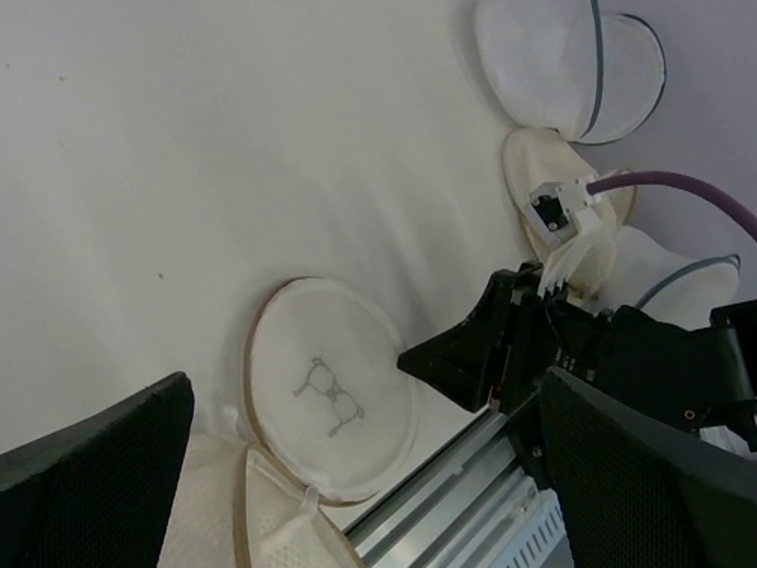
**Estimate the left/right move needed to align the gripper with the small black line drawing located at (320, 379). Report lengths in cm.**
3.2 to the left

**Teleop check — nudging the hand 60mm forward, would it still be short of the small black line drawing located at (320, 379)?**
yes

